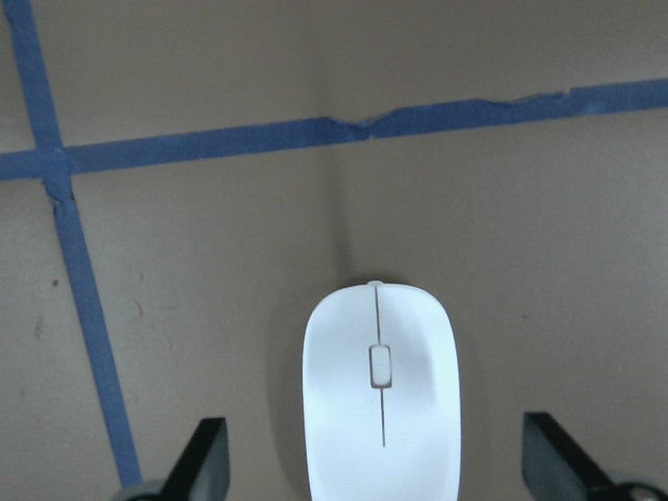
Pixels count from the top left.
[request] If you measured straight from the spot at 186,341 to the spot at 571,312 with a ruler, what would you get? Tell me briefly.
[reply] Around 15.3 cm, point to point.
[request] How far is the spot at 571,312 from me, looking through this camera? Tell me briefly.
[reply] 19.1 cm, roughly.
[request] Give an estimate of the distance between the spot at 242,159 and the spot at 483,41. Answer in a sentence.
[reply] It's about 9.4 cm.
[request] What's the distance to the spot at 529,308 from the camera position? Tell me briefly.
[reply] Approximately 19.1 cm.
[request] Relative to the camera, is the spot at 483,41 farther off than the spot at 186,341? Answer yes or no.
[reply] No
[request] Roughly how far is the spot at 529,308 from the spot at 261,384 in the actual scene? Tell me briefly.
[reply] About 11.2 cm apart.
